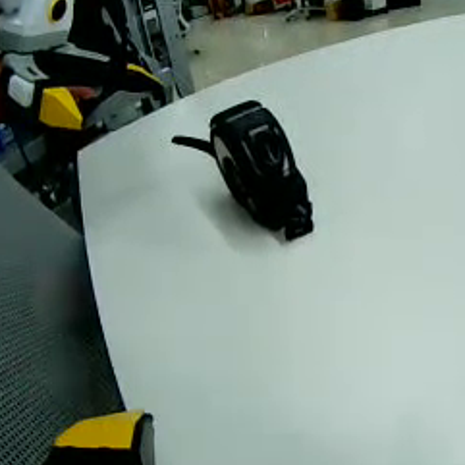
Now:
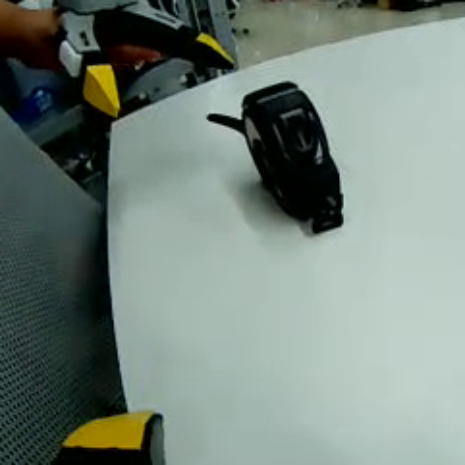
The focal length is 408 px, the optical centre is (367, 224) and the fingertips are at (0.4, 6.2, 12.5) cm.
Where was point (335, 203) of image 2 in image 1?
[304, 211]
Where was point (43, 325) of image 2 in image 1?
[34, 352]
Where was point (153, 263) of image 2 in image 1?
[135, 281]
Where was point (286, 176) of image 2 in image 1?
[257, 189]
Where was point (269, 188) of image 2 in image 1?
[241, 202]
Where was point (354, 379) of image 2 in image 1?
[338, 371]
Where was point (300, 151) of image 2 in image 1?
[269, 165]
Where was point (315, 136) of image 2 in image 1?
[281, 149]
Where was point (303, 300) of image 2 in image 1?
[283, 303]
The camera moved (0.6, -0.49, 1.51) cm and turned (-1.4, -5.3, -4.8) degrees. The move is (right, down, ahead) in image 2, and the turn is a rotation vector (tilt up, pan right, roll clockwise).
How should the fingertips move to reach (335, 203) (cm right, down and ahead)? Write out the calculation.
In image 1: (304, 211)
Lens distortion: small
Without the rotation = (304, 211) rotated by (1.4, 5.3, 4.8) degrees = (344, 198)
Disparity in x = 344 - 335 = 9 px, too small to triangulate
Estimated depth ≈ 28.5 cm
Right of the camera = (x - centre x) * depth / focal length = (335 - 367) * 28.5 / 408 = -2.2 cm
Down from the camera = (y - centre y) * depth / focal length = (203 - 224) * 28.5 / 408 = -1.5 cm
From the fingertips = (right, down, depth) - fingertips = (-2.2, -1.5, 28.5) - (0.4, 6.2, 12.5) = (-2.6, -7.7, 16.0) cm
Between the fingers? no
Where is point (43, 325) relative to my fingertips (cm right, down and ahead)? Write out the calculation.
In image 1: (34, 352)
Lens distortion: too large to triangulate
Estimated depth ≈ 19.1 cm
Right of the camera ≈ -20.4 cm
Down from the camera ≈ 6.4 cm
From the fingertips = (right, down, depth) - fingertips = (-20.4, 6.4, 19.1) - (0.4, 6.2, 12.5) = (-20.8, 0.2, 6.6) cm
Between the fingers? no
